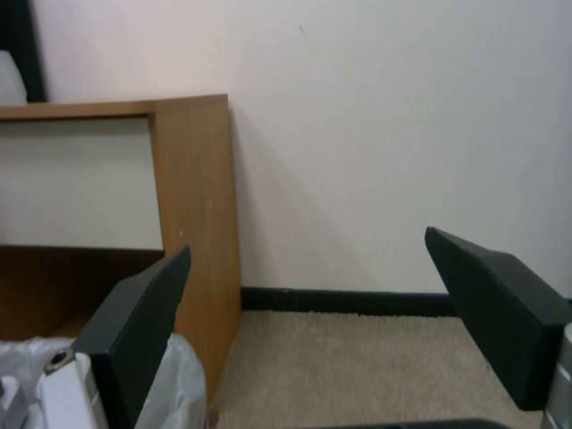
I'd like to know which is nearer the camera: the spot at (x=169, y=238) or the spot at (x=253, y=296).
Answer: spot at (x=169, y=238)
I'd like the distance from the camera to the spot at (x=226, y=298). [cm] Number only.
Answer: 66.3
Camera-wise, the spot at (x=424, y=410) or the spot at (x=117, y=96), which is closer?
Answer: spot at (x=424, y=410)
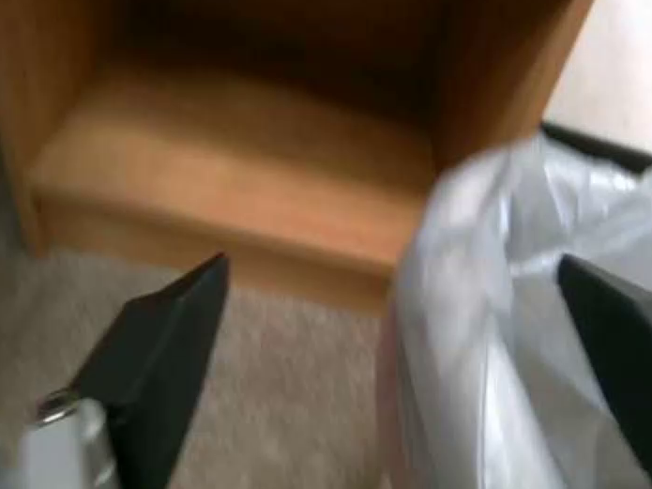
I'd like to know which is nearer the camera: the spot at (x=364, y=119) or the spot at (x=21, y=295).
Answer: spot at (x=21, y=295)
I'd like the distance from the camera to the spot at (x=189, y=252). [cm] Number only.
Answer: 41.9
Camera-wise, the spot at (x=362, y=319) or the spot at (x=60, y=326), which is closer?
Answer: spot at (x=60, y=326)
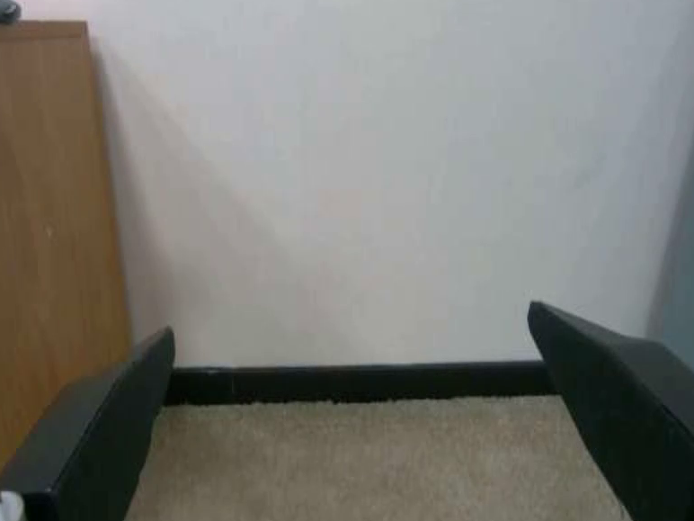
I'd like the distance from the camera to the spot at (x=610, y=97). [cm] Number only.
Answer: 62.3
